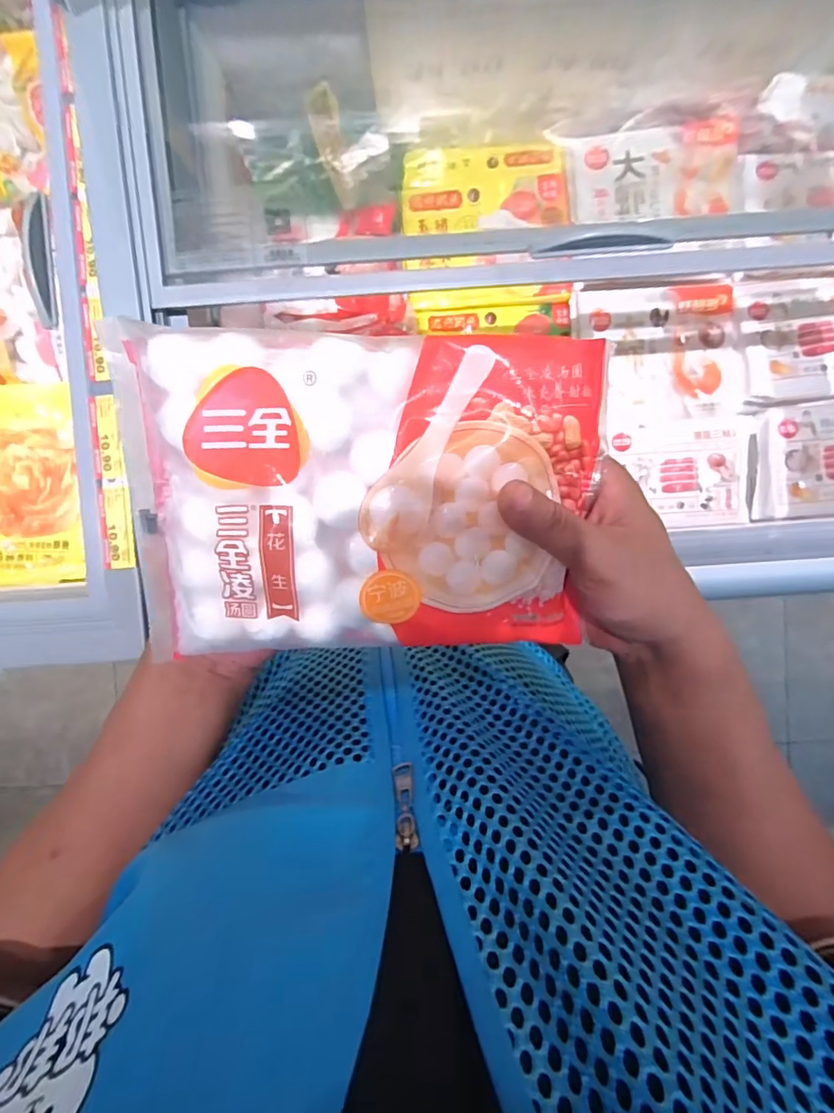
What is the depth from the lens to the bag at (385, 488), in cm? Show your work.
Opposite edges: (129, 488), (594, 488)
Physical size across the view ≈ 23.3 cm
Apparent size = 594 − 129 = 465 px
Focal length ≈ 530 px
Depth = focal length × physical size / apparent size = 530 × 23.3 / 465 = 26.6 cm
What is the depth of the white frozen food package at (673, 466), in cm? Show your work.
Opposite edges: (609, 454), (750, 454)
Physical size across the view ≈ 22.6 cm
Apparent size = 750 − 609 = 141 px
Depth = focal length × physical size / apparent size = 530 × 22.6 / 141 = 85.0 cm
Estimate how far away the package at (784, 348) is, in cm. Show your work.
Opposite edges: (784, 280), (784, 402)
Physical size across the view ≈ 19.9 cm
Apparent size = 402 − 280 = 122 px
Depth = focal length × physical size / apparent size = 530 × 19.9 / 122 = 86.5 cm
